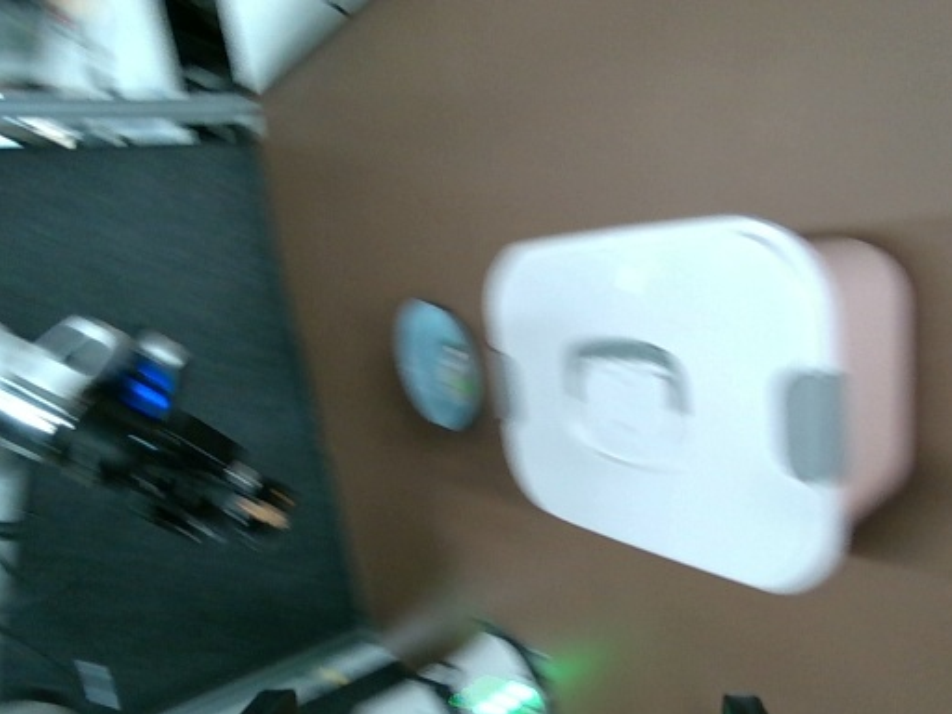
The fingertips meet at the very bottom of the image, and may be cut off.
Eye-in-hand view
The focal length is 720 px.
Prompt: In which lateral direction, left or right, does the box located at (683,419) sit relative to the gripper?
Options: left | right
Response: right

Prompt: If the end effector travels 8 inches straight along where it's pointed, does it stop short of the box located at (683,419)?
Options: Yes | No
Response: Yes

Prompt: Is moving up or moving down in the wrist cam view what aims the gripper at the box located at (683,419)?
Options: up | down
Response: up

